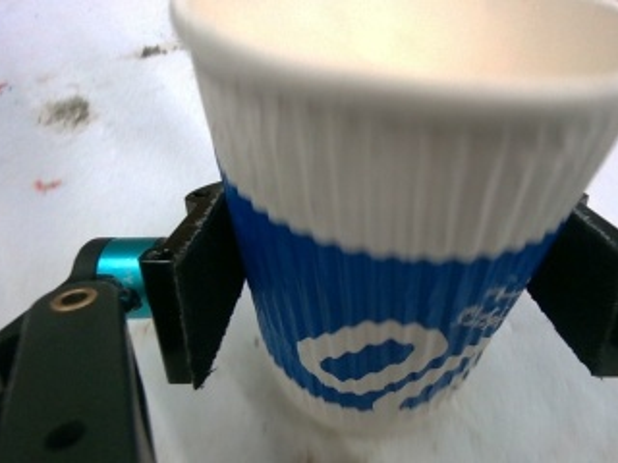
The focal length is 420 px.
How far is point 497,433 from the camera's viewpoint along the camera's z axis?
10.9cm

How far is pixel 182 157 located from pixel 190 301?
0.131m

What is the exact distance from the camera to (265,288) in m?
0.081

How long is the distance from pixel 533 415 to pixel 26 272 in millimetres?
173

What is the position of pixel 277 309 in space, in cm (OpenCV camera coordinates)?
(-0.6, 1.5, 8.1)

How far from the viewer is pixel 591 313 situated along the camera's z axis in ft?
0.248

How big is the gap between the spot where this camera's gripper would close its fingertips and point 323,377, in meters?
0.039

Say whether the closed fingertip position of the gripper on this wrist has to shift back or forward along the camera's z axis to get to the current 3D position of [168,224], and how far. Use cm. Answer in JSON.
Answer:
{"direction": "forward", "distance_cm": 5.6}

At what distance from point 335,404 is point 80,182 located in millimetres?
153

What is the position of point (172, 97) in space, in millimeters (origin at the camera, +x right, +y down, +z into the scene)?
(-71, -71, 228)

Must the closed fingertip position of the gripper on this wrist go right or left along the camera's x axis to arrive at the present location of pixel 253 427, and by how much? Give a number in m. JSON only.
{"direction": "left", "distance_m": 0.034}

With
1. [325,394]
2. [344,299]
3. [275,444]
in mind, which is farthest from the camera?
[275,444]

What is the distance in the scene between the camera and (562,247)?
0.083m

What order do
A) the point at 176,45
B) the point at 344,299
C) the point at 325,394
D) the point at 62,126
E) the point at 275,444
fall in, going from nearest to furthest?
the point at 344,299 < the point at 325,394 < the point at 275,444 < the point at 62,126 < the point at 176,45

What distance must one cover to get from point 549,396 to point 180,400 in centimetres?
10.5

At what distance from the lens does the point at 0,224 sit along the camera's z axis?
6.86 inches

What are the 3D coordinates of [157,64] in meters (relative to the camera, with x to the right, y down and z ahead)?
(-0.087, -0.097, 0.251)

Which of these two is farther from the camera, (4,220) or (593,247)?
(4,220)

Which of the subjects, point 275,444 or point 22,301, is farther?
point 22,301

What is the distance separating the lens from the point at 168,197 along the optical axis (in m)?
0.178

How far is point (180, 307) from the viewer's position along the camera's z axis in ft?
0.244

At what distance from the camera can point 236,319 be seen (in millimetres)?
138

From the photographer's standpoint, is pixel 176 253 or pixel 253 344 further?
pixel 253 344

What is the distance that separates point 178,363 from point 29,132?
0.619ft

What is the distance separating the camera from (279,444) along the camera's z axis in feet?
0.369

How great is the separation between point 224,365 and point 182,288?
0.062 m

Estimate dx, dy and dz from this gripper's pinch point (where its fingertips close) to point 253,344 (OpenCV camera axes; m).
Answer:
(-0.036, 0.029, 0.021)
